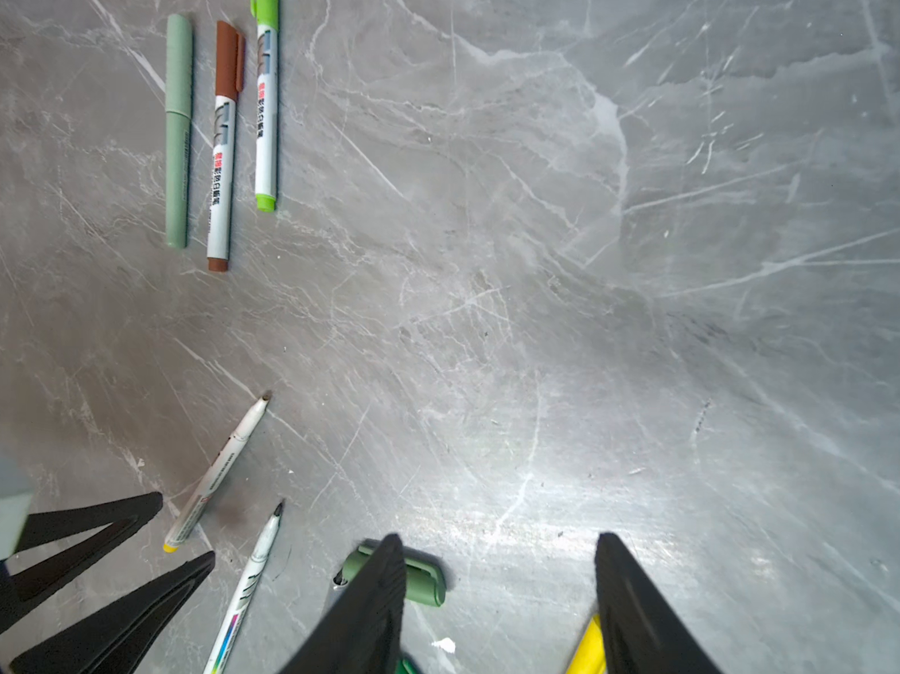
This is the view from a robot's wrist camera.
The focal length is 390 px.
The yellow cap seen at (584, 655) is located 123 mm from the end effector's fingertips.
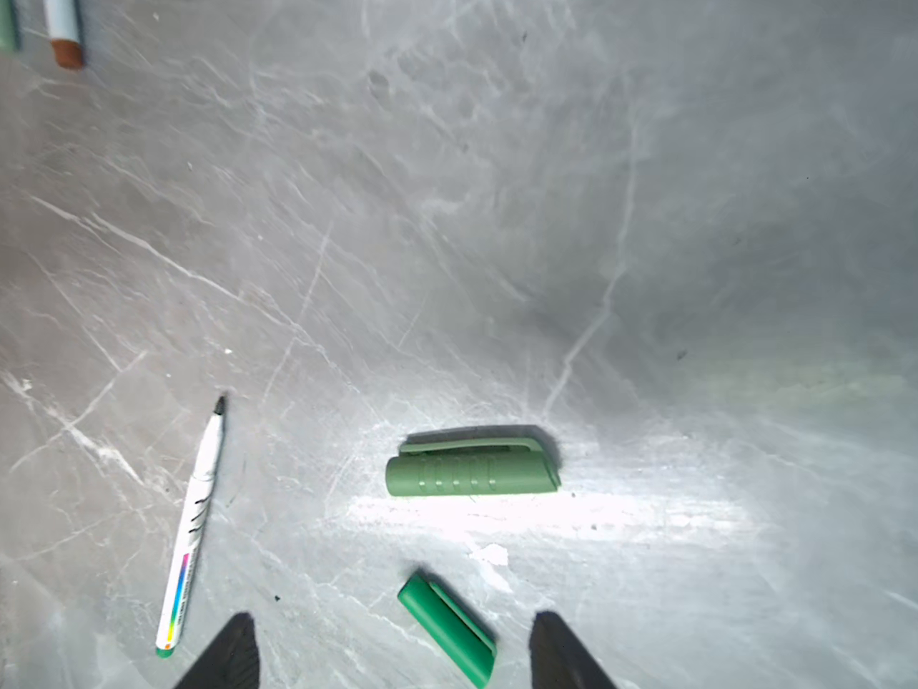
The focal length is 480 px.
The uncapped white pen is located 151 mm from the end effector's fingertips.
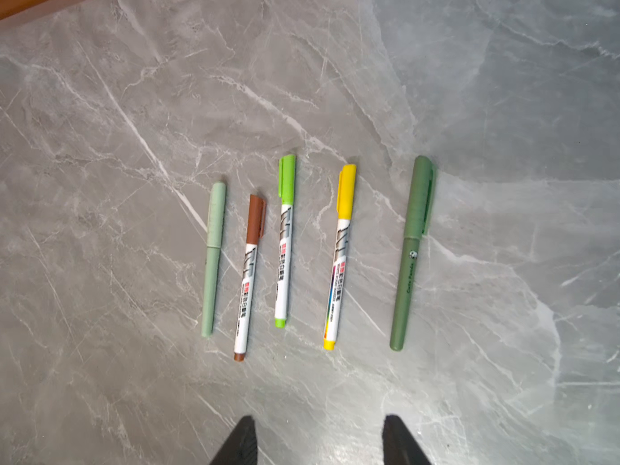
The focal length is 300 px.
The yellow pen is located 162 mm from the end effector's fingertips.
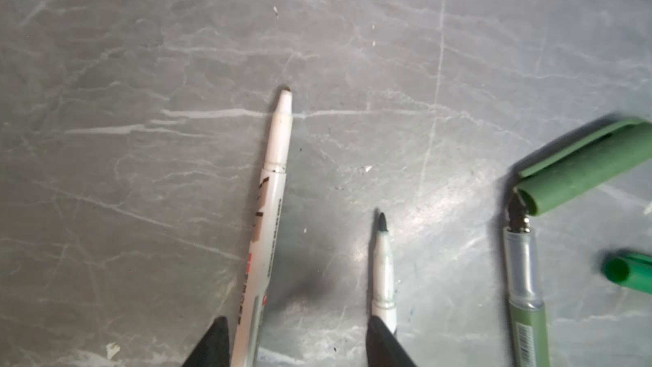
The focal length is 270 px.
The dark green cap is located 127 mm from the end effector's fingertips.
